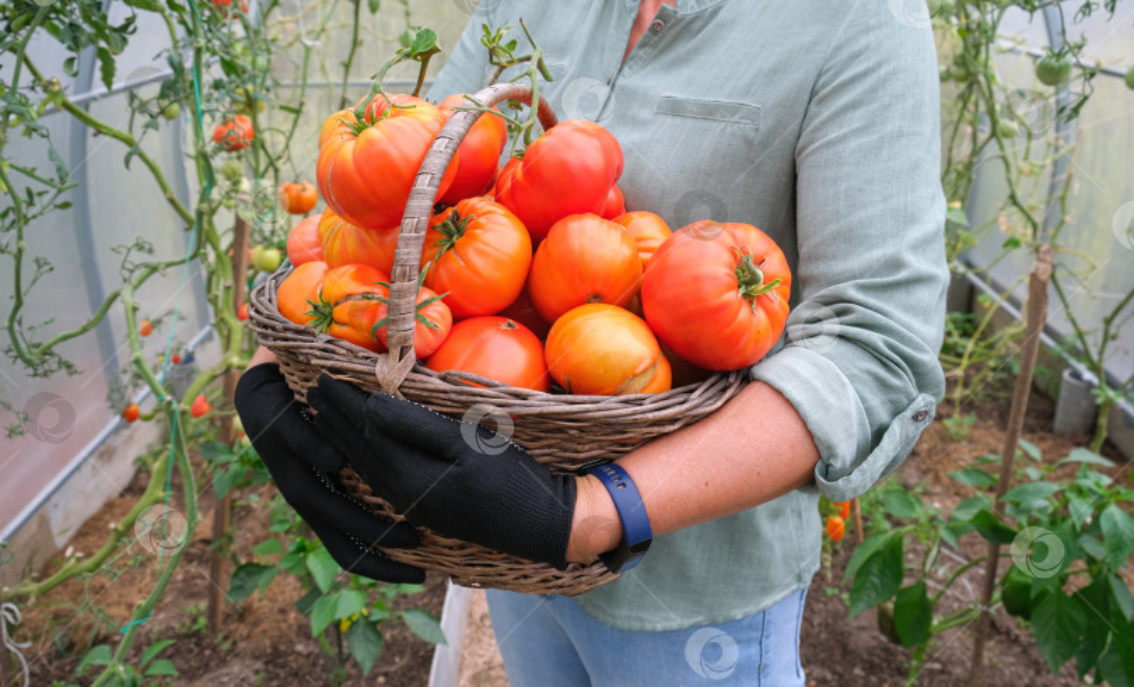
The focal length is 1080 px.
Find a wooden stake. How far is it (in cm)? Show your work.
Pixel: (227, 435)
Endpoints: (213, 631), (241, 220)
Apparent size = sqrt((241 - 213)**2 + (631 - 220)**2) = 412 px
Physical size ~ 61.4 cm
Distance from the camera = focal length * physical size / apparent size = 1080 * 61.4 / 412 = 161.0 cm
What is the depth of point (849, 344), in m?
0.746
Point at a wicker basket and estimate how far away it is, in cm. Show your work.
Pixel: (450, 395)
Endpoints: (286, 265), (613, 575)
Apparent size = sqrt((613 - 286)**2 + (575 - 265)**2) = 451 px
Physical size ~ 29.9 cm
Distance from the camera = focal length * physical size / apparent size = 1080 * 29.9 / 451 = 71.6 cm
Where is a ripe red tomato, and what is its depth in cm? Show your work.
Pixel: (717, 294)
Endpoints: (661, 245), (774, 343)
Apparent size = sqrt((774 - 661)**2 + (343 - 245)**2) = 150 px
Physical size ~ 10.3 cm
Distance from the camera = focal length * physical size / apparent size = 1080 * 10.3 / 150 = 74.2 cm
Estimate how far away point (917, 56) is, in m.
0.766
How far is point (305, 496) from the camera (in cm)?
79.5
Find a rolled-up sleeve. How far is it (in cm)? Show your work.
Pixel: (865, 255)
Endpoints: (853, 494), (882, 3)
Apparent size = sqrt((882 - 853)**2 + (494 - 3)**2) = 492 px
Physical size ~ 34.4 cm
Distance from the camera = focal length * physical size / apparent size = 1080 * 34.4 / 492 = 75.5 cm
